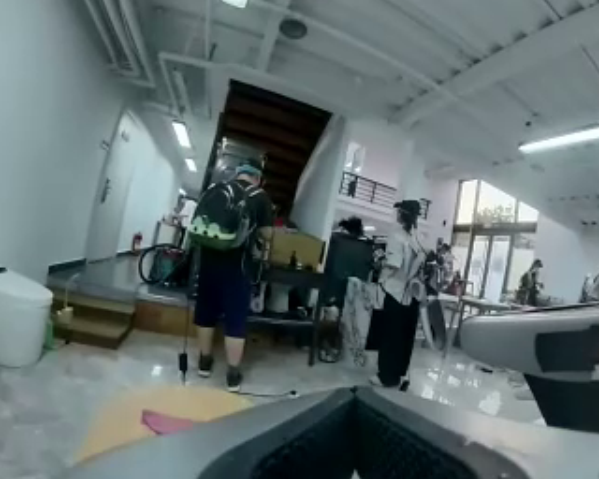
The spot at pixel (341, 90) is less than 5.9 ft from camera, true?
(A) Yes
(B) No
B

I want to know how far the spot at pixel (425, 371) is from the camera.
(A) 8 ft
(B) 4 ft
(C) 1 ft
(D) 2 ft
A

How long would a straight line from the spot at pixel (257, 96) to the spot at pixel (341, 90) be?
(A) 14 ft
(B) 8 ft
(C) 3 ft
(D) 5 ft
C

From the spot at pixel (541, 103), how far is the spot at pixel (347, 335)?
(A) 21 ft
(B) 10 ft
B

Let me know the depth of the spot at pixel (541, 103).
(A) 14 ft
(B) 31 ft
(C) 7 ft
C

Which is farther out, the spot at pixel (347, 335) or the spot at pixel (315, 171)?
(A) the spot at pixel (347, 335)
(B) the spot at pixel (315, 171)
B

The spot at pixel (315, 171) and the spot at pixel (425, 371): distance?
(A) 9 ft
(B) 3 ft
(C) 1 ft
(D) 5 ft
A

